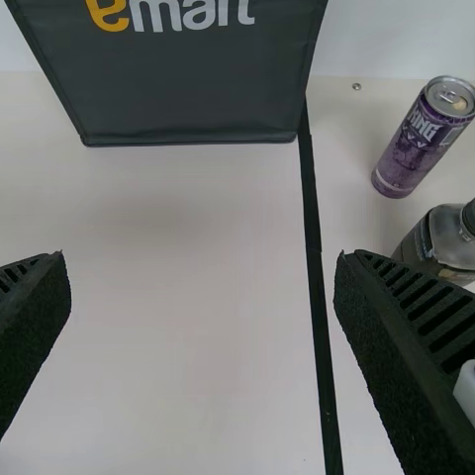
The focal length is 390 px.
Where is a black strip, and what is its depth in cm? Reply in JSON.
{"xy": [310, 193], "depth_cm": 50.4}
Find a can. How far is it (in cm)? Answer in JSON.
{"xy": [445, 106], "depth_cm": 37.6}
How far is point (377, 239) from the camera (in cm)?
47.9
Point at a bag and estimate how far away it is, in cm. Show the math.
Location: (142, 71)
Opposite edges: (46, 73), (308, 73)
Size in the image = 308 - 46 = 262 px
Physical size ≈ 28.6 cm
Distance from the camera = focal length * physical size / size in the image = 390 * 28.6 / 262 = 42.6 cm
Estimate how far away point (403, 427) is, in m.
0.073
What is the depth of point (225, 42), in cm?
38.6
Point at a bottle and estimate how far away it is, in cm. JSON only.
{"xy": [457, 244], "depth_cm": 33.3}
